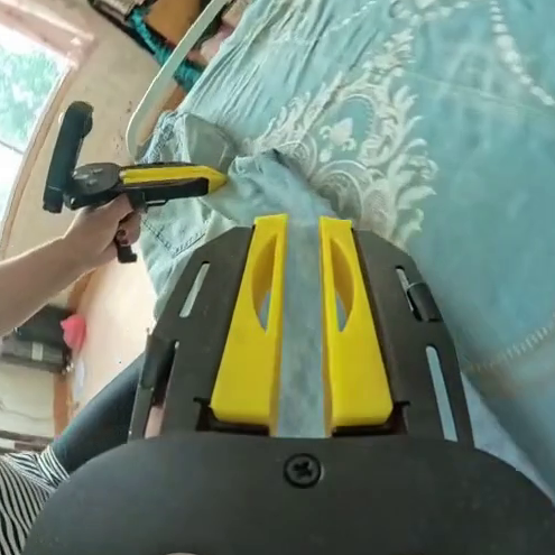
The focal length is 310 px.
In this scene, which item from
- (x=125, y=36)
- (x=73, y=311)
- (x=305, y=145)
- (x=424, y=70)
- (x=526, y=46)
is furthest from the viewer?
(x=73, y=311)

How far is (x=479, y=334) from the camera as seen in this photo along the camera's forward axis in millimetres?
222

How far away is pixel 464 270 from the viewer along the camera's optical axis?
242 millimetres

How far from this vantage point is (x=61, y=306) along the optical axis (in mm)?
3899

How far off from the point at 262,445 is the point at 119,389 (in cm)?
56.5

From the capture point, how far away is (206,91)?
76.6cm

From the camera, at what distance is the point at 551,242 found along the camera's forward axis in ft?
0.611

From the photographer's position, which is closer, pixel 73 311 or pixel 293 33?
pixel 293 33

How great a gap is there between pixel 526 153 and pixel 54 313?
4874 mm

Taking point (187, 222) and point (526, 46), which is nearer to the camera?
point (526, 46)

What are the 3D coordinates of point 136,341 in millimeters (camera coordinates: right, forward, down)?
(-1050, 2221, 494)

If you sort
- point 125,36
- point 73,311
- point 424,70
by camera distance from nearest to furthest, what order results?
point 424,70 < point 125,36 < point 73,311

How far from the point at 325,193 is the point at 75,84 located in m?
3.411

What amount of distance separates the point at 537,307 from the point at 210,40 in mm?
2593

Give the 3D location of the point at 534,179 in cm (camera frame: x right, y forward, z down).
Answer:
(21.7, 20.0, -7.5)

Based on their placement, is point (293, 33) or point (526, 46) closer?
point (526, 46)

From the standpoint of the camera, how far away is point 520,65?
0.209m

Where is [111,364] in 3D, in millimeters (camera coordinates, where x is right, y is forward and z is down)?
(-1455, 2542, 797)

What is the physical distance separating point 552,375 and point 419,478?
216 millimetres

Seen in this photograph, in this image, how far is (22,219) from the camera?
9.898 ft

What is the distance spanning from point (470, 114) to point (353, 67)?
223 millimetres

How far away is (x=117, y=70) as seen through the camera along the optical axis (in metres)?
2.498

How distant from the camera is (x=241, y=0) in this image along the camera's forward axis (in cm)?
177.4
